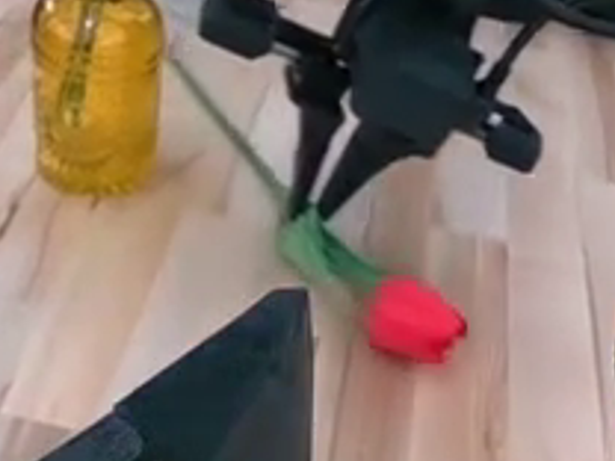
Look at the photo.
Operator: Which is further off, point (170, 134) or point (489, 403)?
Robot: Point (170, 134).
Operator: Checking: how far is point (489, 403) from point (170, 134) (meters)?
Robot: Roughly 0.245 m.
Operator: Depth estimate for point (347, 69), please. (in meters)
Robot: Roughly 0.454 m.
